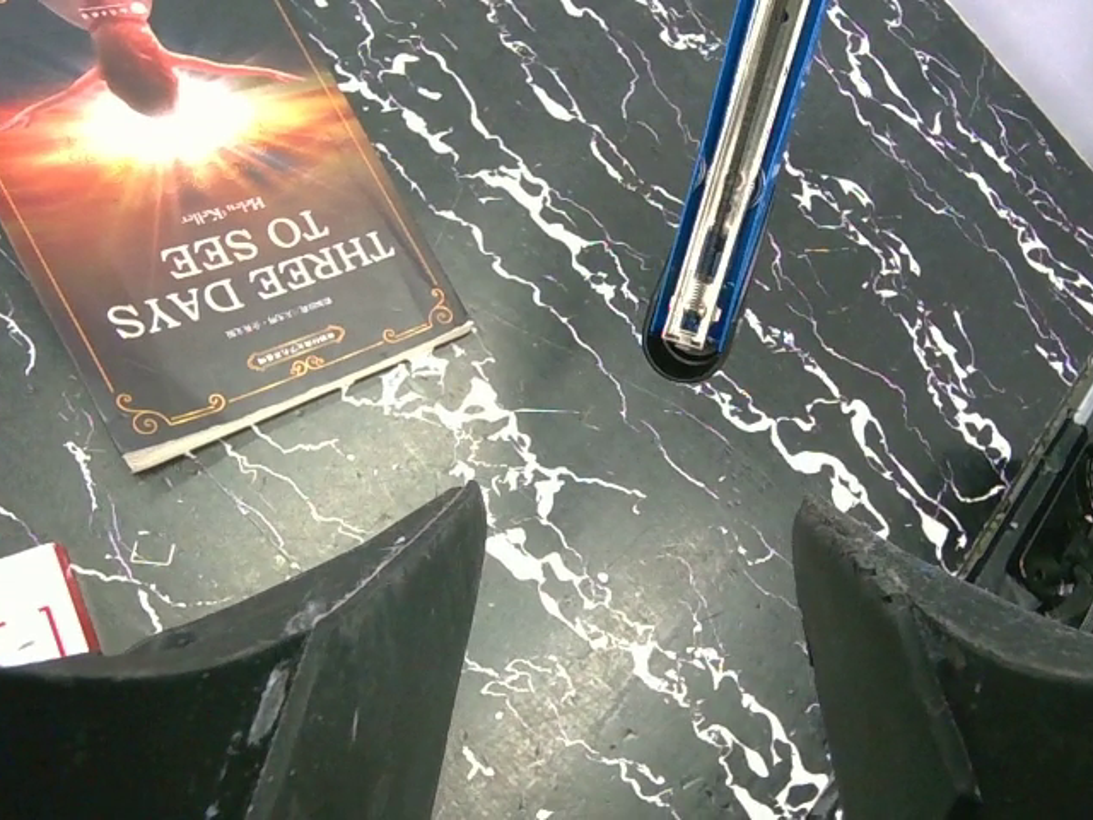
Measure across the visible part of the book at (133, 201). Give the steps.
Real span ≈ 14.7 cm
Edge pixels: (20, 262), (338, 92)
Apparent span = √((338 − 20)² + (262 − 92)²) = 361 px
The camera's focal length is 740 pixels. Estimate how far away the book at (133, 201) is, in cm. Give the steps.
Distance from the camera = focal length × real span ÷ apparent span = 740 × 14.7 ÷ 361 = 30.1 cm
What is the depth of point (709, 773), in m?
0.326
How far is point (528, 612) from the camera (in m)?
0.317
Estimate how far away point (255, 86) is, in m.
0.327
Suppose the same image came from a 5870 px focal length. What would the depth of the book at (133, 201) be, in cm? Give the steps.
Distance from the camera = focal length × real span ÷ apparent span = 5870 × 14.7 ÷ 361 = 239.0 cm
